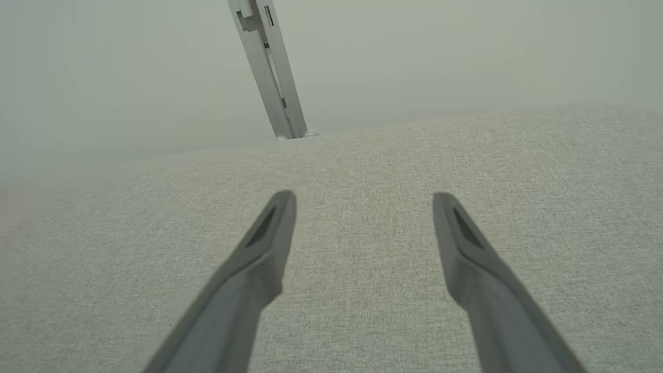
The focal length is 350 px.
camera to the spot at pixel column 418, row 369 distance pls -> About 18.8 cm.
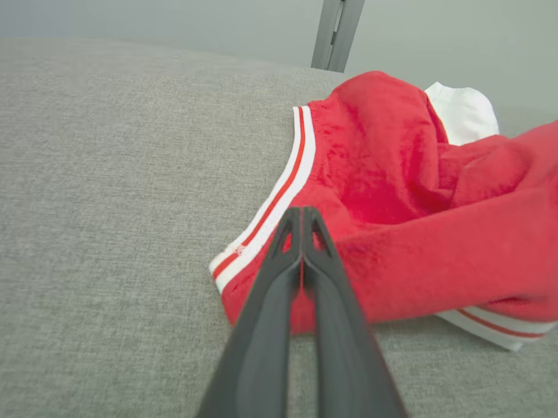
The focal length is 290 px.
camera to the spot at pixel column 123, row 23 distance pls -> About 52.2 cm.
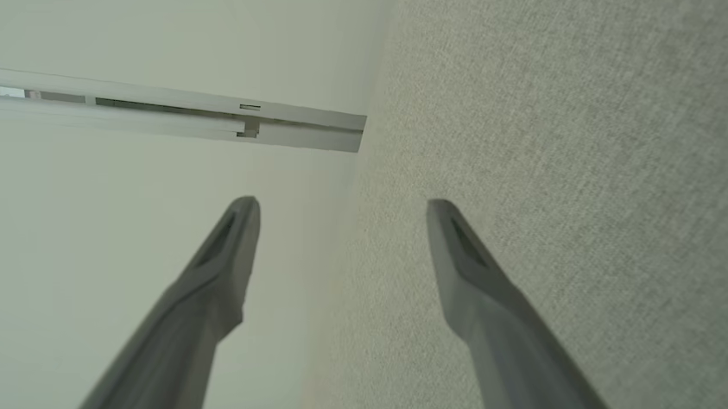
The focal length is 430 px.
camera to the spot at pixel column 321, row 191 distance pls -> About 83.9 cm.
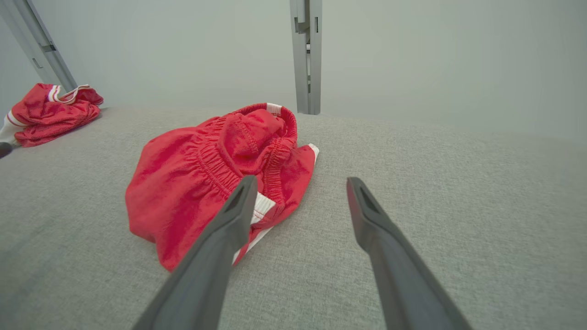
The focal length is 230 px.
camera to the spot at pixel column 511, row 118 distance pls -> About 56.7 cm.
